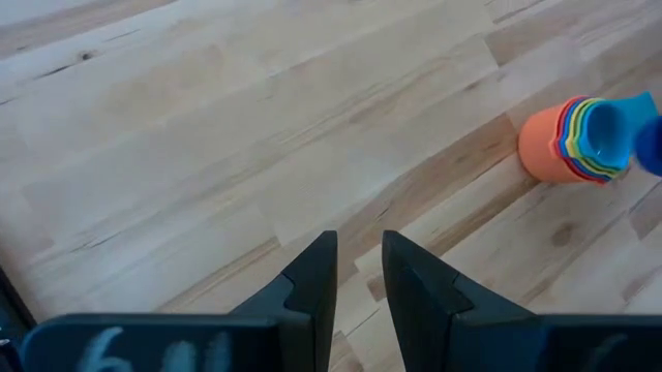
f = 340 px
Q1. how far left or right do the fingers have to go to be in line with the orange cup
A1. 7.9 inches to the right

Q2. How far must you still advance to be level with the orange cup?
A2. 8.8 inches

